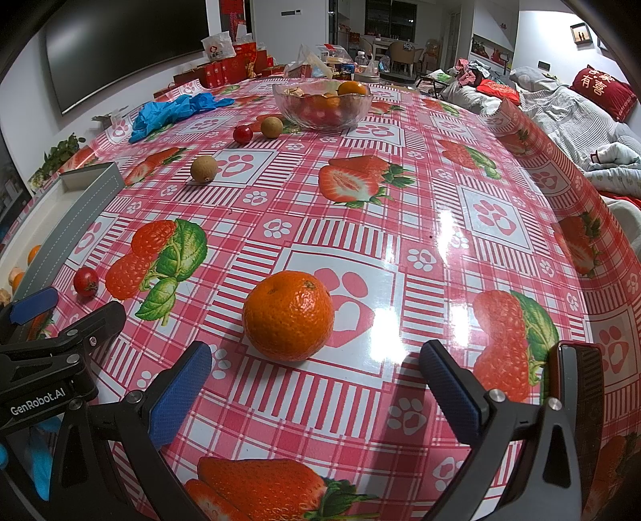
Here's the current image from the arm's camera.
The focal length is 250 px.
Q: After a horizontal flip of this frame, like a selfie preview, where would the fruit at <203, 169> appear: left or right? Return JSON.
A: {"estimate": "right"}
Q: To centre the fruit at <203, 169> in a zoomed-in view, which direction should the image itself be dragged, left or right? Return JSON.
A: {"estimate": "right"}
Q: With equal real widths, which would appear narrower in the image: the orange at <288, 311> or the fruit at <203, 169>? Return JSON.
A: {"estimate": "the fruit"}
